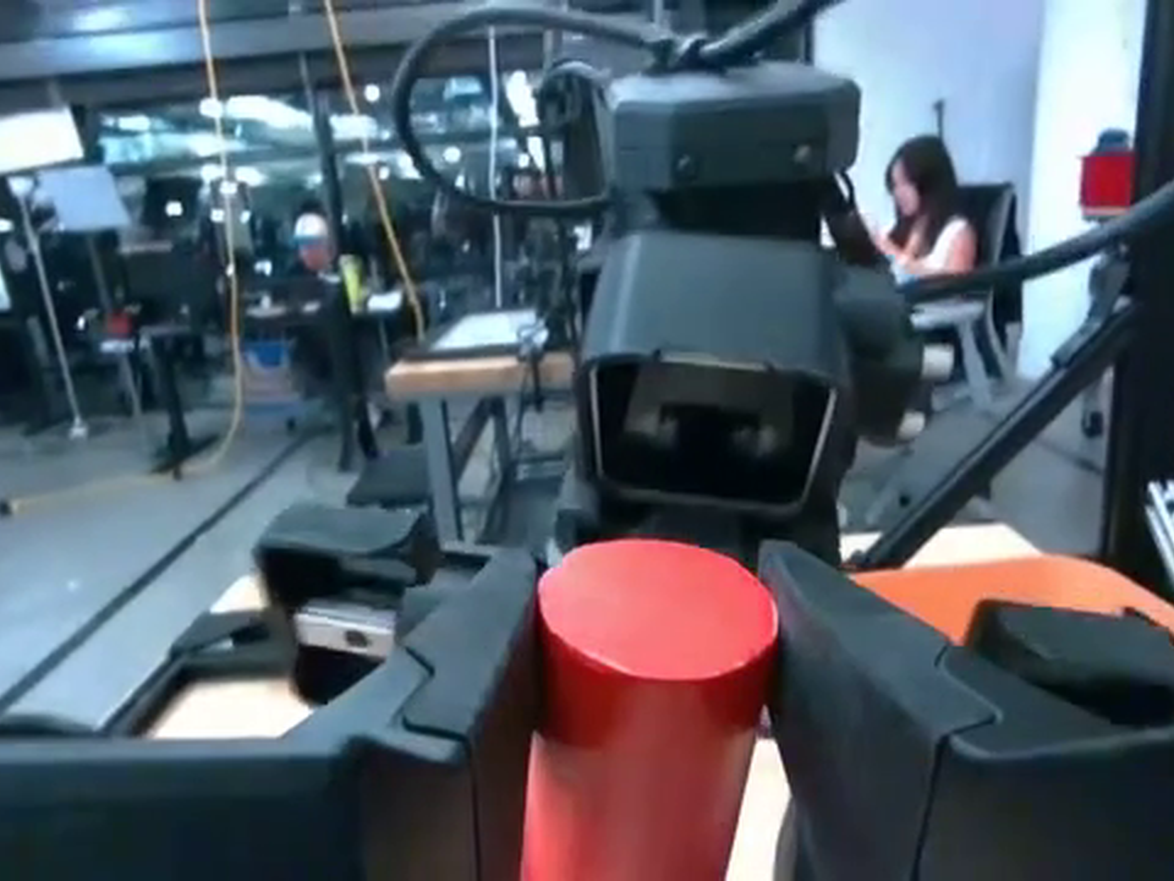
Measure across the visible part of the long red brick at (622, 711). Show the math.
Real size: about 2.5 cm
Opposite edges: (544, 707), (759, 719)
Apparent size = sqrt((759 - 544)^2 + (719 - 707)^2) = 215 px
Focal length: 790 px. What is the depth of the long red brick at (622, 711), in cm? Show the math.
Distance = focal length * real size / apparent size = 790 * 2.5 / 215 = 9.2 cm
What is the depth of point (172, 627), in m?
2.760
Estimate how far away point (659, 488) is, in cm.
16.7
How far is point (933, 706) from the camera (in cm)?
6.3
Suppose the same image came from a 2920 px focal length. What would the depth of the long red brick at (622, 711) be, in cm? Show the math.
Distance = focal length * real size / apparent size = 2920 * 2.5 / 215 = 34.0 cm
